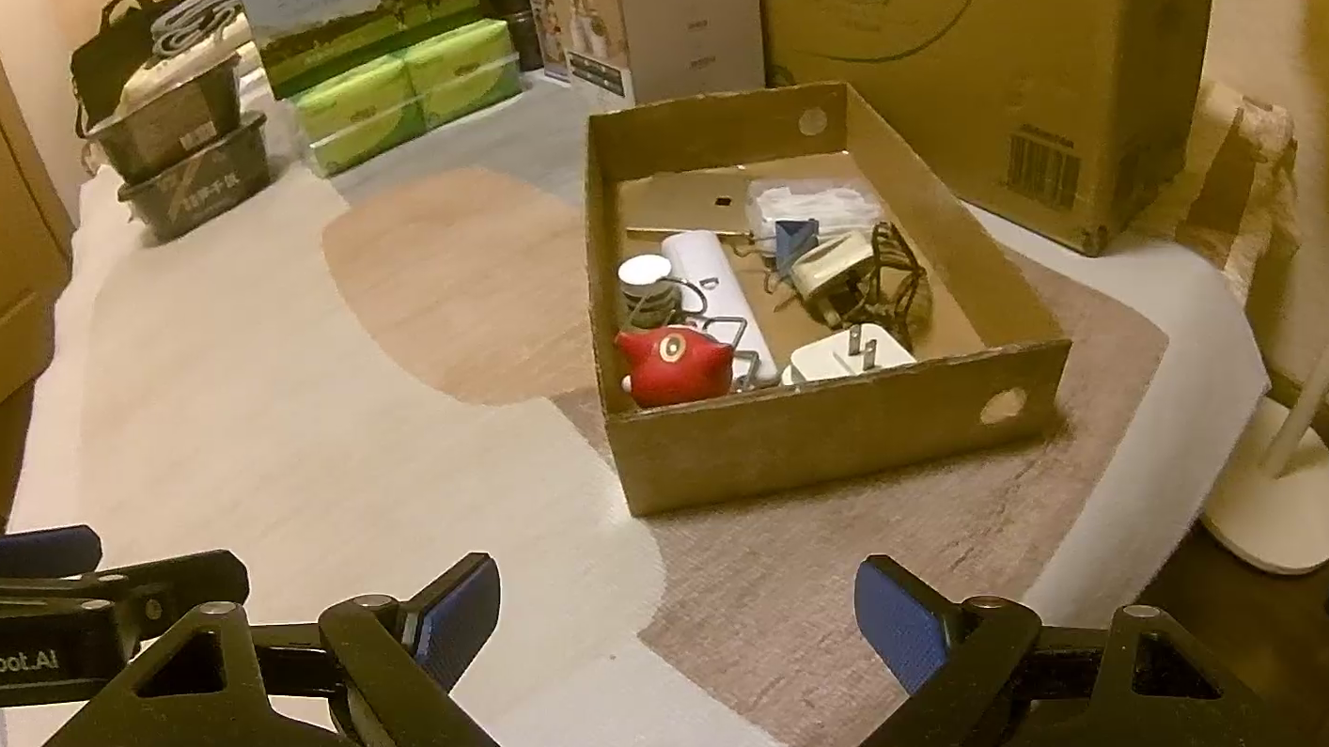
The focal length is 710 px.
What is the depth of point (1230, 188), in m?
0.470
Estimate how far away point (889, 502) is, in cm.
30.8
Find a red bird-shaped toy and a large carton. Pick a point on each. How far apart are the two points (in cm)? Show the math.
Red bird-shaped toy: at (677, 364), depth ≈ 30.0 cm
Large carton: at (1016, 4), depth ≈ 35.8 cm
Offset in the image plane ≈ 31.9 cm
Depth offset = 35.8 - 30.0 = 5.8 cm
Total distance = √(offset in the image plane² + depth offset²) = √(31.9² + 5.8²) = 32.4 cm
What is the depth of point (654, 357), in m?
0.303
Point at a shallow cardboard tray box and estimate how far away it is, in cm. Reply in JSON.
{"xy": [771, 441], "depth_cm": 29.7}
